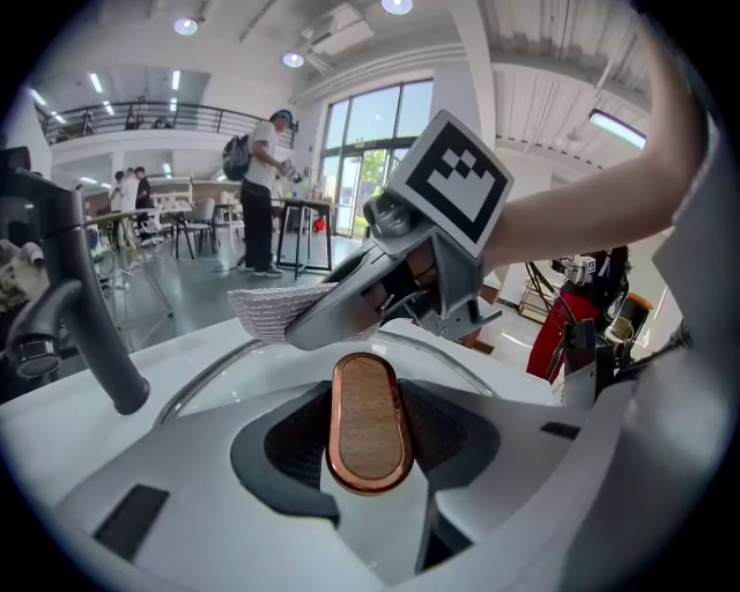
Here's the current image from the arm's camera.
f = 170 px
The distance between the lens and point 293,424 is 5.6 cm.
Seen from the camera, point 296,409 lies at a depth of 6.1 cm.
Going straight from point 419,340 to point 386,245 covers 15.8 cm.
